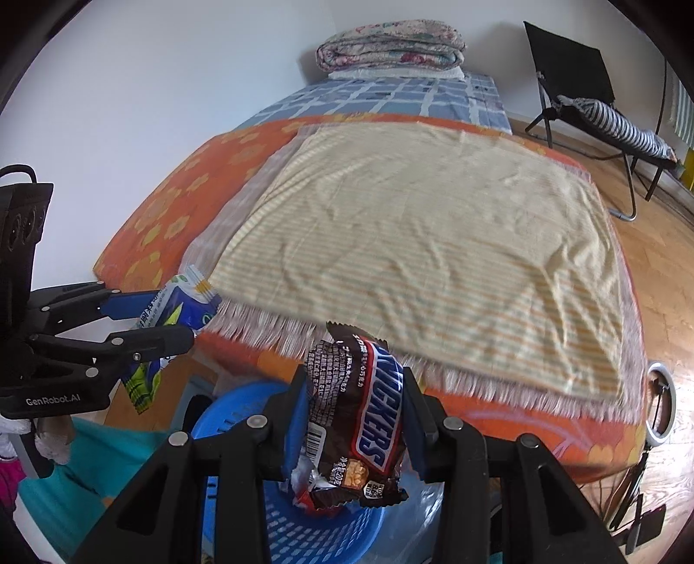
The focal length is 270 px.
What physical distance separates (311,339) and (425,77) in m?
1.351

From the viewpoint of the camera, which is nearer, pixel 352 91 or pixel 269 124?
pixel 269 124

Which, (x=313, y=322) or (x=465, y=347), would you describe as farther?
(x=313, y=322)

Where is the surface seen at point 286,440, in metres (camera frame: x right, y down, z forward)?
(-0.019, 0.042, 0.072)

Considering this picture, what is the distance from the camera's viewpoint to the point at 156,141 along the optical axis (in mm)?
585

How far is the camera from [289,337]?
26.2cm

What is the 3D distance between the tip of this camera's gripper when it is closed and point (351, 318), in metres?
0.129

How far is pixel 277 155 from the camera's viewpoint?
1.570 ft

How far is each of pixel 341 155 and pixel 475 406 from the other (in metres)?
0.430

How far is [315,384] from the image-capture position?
4.22 inches

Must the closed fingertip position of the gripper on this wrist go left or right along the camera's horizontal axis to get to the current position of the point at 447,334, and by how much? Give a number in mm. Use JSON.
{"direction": "right", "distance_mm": 89}

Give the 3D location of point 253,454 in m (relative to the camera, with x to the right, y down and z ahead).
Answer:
(-0.027, 0.042, 0.062)

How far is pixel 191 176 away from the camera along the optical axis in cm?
58.3

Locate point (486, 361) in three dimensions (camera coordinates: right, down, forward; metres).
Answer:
(0.123, 0.054, 0.213)

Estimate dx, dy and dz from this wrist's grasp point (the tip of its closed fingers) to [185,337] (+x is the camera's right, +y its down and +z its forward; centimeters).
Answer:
(-9.5, -1.6, 0.3)

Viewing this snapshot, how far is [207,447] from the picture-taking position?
0.067 meters

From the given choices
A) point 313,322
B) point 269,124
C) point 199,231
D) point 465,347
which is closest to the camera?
point 465,347

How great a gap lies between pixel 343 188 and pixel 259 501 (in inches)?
15.03

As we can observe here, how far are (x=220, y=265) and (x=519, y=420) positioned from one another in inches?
15.02

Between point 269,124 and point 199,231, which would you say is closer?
point 199,231

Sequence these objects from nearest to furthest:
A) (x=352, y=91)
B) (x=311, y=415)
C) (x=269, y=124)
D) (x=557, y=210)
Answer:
(x=311, y=415) → (x=557, y=210) → (x=269, y=124) → (x=352, y=91)

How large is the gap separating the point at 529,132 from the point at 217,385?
1.897 metres

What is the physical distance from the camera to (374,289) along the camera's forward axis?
0.877 ft

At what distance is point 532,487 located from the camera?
0.043 meters

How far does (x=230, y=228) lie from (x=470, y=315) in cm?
34.6

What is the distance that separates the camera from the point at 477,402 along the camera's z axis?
20.2 centimetres

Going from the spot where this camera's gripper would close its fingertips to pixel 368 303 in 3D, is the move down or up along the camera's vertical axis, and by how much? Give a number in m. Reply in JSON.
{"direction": "up", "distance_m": 0.035}
